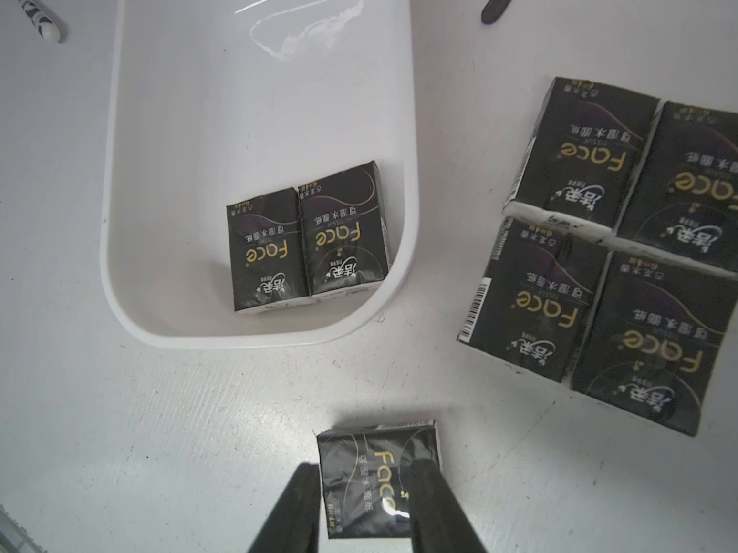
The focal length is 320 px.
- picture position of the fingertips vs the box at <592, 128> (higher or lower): lower
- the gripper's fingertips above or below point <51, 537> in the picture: above
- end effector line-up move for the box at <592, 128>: 113 millimeters right, 82 millimeters up
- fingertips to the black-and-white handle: 268 millimeters left, 155 millimeters up, 292 millimeters forward
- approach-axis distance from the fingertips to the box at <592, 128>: 101 millimeters
